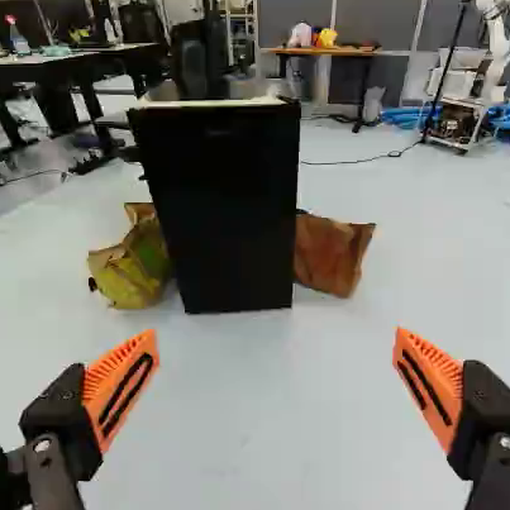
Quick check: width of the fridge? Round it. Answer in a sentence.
The fridge is approximately 0.4 m in width.
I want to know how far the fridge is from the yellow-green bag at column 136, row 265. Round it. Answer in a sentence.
In the real scene, the fridge and the yellow-green bag at column 136, row 265 are separated by 0.5 m, point to point.
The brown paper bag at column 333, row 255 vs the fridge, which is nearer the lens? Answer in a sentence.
Of the brown paper bag at column 333, row 255 and the fridge, the shallower in depth is the fridge.
